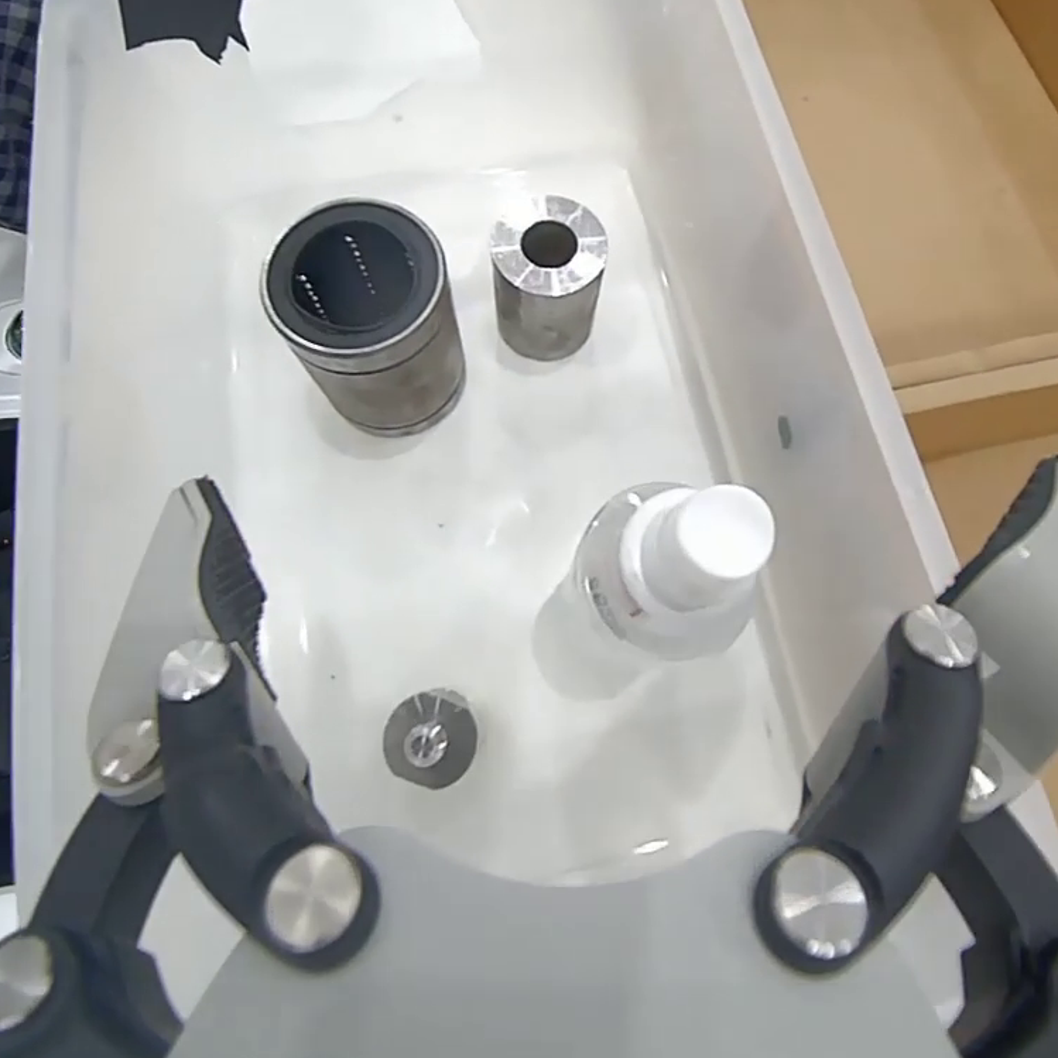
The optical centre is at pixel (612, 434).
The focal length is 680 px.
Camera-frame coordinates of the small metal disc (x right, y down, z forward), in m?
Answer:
[-0.042, 0.080, 0.176]
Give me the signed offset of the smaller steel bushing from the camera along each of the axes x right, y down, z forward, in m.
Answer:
[-0.015, -0.049, 0.213]
